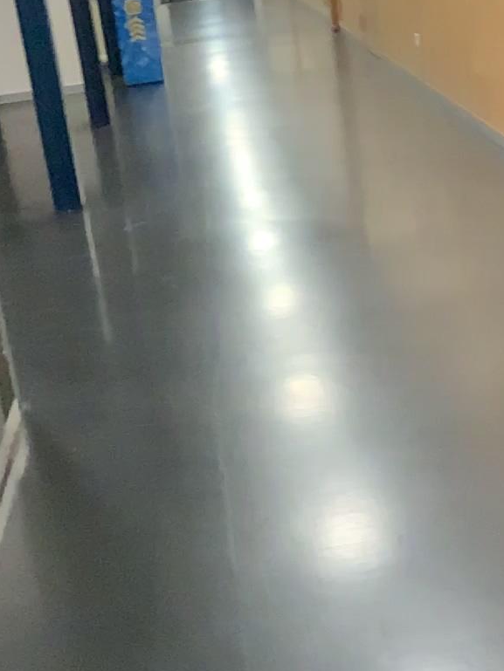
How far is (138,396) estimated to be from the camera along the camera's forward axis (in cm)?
430

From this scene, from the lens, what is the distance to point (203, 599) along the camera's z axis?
3004 mm

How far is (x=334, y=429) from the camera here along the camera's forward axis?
384 centimetres

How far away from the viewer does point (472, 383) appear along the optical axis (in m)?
4.02

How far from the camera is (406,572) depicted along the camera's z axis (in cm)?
299
